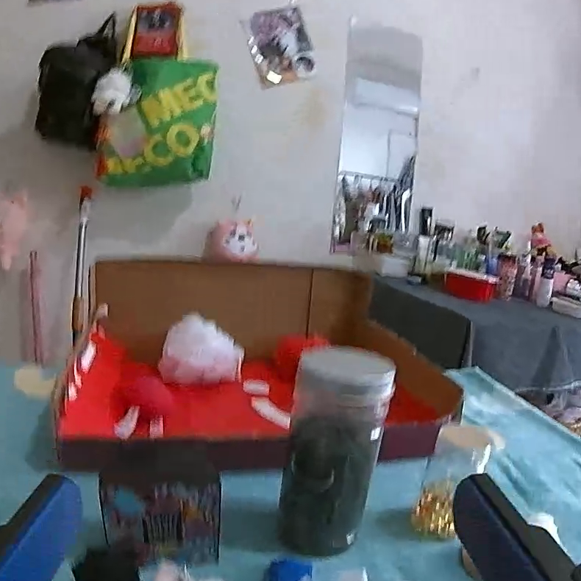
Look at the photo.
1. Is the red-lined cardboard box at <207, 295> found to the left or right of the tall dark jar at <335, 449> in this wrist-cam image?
Left.
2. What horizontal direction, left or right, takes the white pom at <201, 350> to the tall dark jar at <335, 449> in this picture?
Right.
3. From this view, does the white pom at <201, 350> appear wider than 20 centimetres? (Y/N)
N.
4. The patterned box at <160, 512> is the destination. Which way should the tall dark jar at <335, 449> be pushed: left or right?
Left.
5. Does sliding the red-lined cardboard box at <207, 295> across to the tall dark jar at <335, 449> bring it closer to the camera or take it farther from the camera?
Closer.
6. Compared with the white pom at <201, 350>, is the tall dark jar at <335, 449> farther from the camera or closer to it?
Closer.
